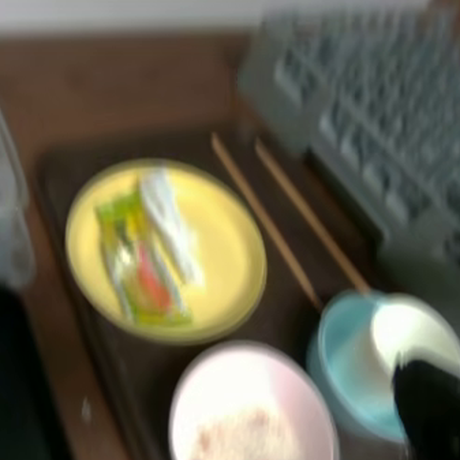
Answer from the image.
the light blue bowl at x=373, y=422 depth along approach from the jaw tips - 158 millimeters.
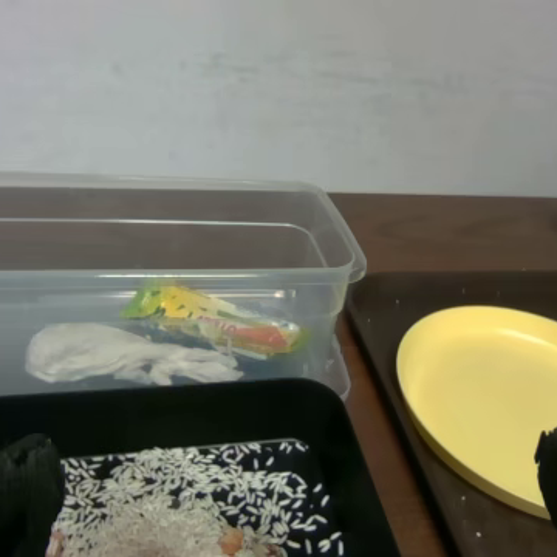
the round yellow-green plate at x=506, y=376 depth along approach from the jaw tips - 223 millimeters.
